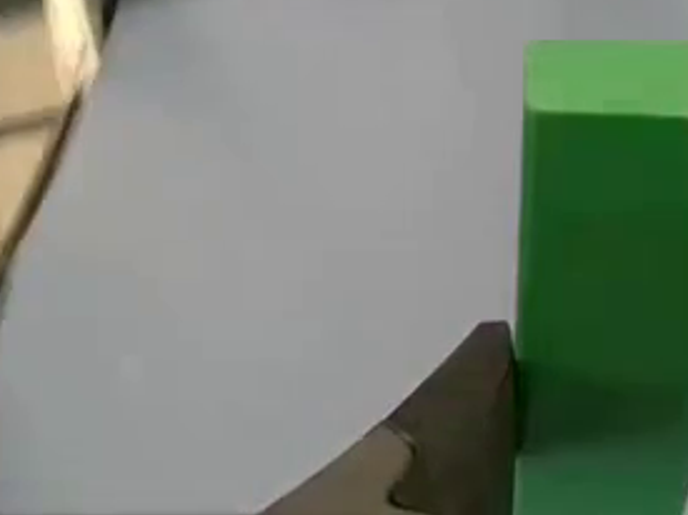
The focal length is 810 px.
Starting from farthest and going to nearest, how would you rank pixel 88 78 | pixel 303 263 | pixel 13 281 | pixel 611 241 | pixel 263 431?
pixel 88 78 > pixel 13 281 > pixel 303 263 > pixel 263 431 > pixel 611 241

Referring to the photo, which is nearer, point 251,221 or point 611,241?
point 611,241

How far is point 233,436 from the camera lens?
0.338m

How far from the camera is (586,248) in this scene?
3.07 inches

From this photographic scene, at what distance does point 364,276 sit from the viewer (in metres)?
0.370

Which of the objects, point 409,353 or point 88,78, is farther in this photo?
point 88,78

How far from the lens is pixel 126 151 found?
0.484m

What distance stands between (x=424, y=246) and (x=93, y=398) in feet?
0.498

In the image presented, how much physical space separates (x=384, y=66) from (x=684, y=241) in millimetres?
406

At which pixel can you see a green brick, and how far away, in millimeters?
(649, 236), 75 millimeters

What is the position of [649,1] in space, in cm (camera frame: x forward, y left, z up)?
(43.4, -17.3, 14.7)

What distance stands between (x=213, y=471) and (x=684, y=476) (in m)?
0.256

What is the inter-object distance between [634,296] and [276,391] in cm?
27.5

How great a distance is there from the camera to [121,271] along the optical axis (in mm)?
420

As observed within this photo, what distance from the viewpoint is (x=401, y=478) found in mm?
65

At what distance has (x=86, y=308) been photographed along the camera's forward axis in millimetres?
410

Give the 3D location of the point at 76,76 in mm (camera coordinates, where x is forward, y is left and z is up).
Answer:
(549, 162, 114)

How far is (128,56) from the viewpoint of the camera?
0.550 metres
